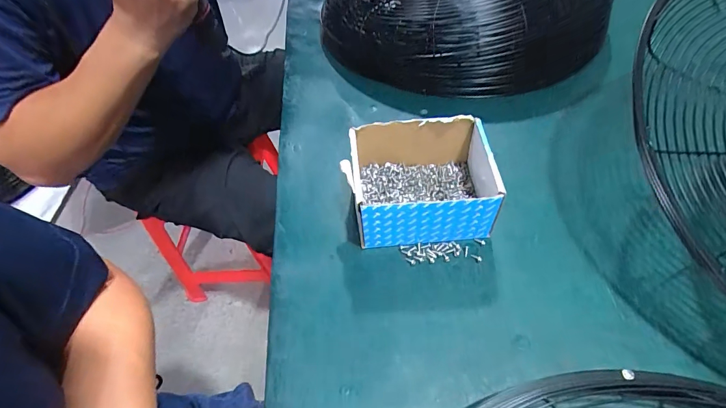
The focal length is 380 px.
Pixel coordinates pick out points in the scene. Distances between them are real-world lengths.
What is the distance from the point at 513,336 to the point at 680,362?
12.5 centimetres

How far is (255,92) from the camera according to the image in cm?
92.0

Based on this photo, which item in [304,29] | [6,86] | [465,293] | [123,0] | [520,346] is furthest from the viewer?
[304,29]

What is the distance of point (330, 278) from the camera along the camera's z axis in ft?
1.21

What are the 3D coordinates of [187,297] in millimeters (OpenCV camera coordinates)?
(-535, 286, 1163)

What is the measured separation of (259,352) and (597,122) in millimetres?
990

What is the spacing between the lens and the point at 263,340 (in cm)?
109.1

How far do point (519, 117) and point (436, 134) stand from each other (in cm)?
16.1

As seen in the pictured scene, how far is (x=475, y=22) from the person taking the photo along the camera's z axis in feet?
1.55

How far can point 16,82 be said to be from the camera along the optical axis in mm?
448

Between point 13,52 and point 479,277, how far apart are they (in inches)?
22.49

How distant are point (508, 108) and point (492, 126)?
0.129 ft

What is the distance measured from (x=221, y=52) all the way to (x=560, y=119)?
0.45m

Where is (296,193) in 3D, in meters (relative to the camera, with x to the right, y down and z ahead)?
(-0.077, -0.012, 0.440)

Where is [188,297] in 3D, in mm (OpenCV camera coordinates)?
(-525, 283, 1149)

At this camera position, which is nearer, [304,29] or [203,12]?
[203,12]

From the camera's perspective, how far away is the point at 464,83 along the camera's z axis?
51.4 centimetres

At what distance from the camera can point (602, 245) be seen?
14.63 inches

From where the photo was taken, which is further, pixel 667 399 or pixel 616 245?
pixel 616 245

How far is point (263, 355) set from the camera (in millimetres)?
1077

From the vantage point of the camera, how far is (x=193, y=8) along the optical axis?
17.00 inches

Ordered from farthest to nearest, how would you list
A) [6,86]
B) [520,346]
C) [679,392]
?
[6,86] > [520,346] > [679,392]

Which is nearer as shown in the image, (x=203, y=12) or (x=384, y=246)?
(x=384, y=246)
